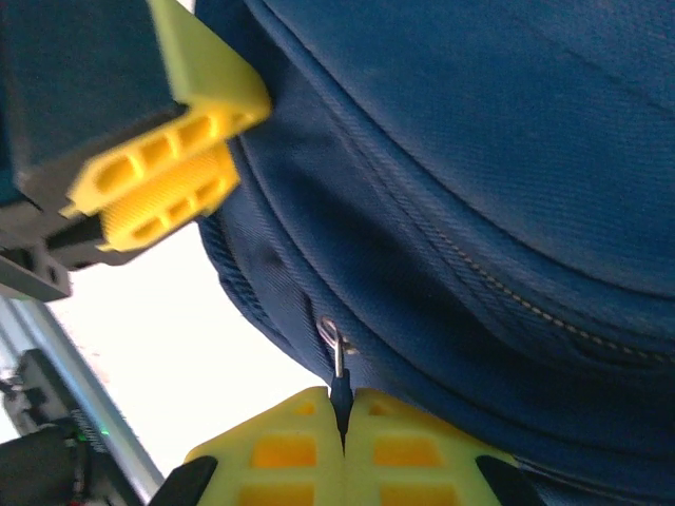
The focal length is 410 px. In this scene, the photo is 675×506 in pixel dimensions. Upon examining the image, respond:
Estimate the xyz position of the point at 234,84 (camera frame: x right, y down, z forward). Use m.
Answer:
(-0.027, -0.045, 0.108)

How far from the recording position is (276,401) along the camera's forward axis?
0.825 ft

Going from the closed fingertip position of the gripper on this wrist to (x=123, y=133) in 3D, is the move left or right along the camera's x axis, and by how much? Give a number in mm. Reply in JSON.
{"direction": "left", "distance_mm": 47}

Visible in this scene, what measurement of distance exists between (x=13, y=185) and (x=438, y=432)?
0.313 ft

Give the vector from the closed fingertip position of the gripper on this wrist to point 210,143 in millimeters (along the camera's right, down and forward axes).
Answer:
(-36, -65, 17)

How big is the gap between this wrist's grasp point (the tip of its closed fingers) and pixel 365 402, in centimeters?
1.3

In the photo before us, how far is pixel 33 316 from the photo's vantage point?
374 mm

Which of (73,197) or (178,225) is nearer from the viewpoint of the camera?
(73,197)

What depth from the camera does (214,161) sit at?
12.3cm

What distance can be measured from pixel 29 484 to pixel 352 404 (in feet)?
1.06

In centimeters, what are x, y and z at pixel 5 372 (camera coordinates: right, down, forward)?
(-32.0, 11.1, 39.2)

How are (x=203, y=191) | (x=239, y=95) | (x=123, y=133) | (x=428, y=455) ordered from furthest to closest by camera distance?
(x=203, y=191) → (x=239, y=95) → (x=123, y=133) → (x=428, y=455)

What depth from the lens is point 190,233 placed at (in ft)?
0.93

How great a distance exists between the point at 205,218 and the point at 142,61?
2.38 inches

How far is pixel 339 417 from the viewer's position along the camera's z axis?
0.08 m

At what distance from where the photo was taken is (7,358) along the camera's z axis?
391mm

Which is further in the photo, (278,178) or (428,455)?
(278,178)

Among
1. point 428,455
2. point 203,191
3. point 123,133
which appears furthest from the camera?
point 203,191

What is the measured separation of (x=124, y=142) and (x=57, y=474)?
320mm

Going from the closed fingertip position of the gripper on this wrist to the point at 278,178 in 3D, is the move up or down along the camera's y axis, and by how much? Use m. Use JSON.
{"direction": "up", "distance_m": 0.055}

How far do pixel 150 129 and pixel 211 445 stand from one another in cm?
6.7

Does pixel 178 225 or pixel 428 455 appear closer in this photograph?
pixel 428 455

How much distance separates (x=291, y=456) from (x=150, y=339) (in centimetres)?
26.9

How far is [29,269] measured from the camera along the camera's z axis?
107 mm

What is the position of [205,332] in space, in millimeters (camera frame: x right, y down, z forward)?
(-90, 51, 278)

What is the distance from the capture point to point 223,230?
0.14m

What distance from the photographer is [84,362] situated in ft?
1.11
